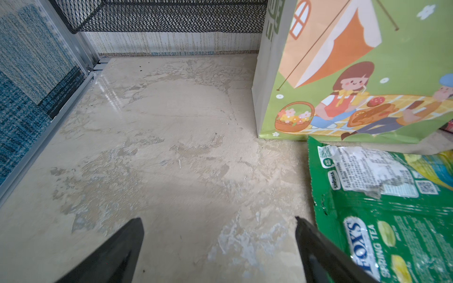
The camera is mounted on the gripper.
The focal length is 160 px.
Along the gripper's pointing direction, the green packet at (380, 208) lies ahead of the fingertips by 3.8 cm.
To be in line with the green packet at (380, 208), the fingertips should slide 15.0 cm right.
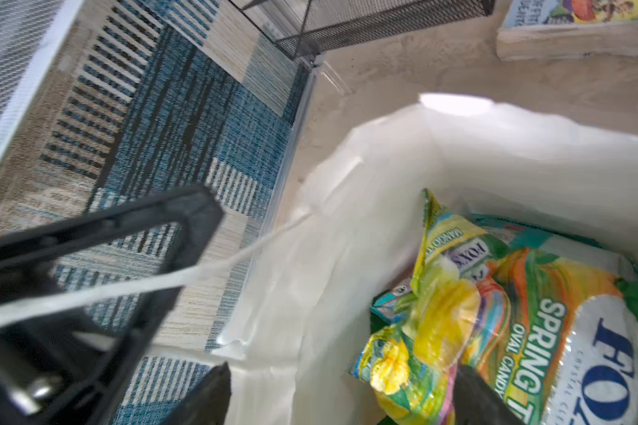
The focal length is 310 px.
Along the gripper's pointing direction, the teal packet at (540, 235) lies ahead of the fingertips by 12.5 cm.
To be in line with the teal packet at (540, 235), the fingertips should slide 14.3 cm right.
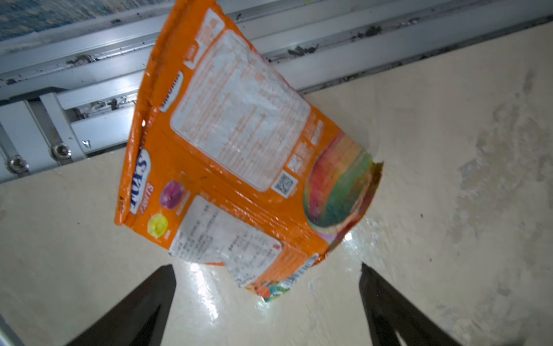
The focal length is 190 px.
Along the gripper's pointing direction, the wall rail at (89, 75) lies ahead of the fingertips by 8.9 cm.
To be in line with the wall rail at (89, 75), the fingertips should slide 12.2 cm left.
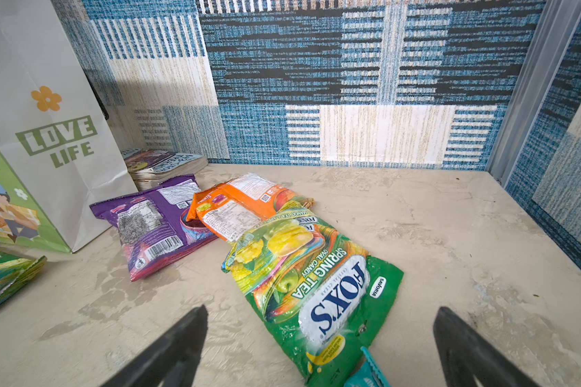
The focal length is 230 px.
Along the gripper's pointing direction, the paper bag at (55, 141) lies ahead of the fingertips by 20.7 cm.
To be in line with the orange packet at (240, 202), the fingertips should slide 10.8 cm left.
